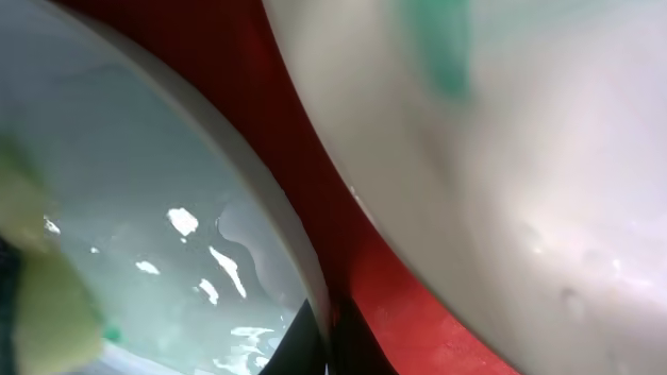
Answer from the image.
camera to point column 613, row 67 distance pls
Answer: ~0.056 m
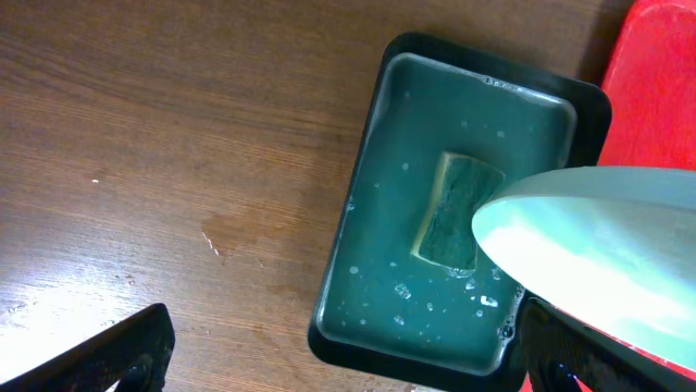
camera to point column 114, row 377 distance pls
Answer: ~0.073 m
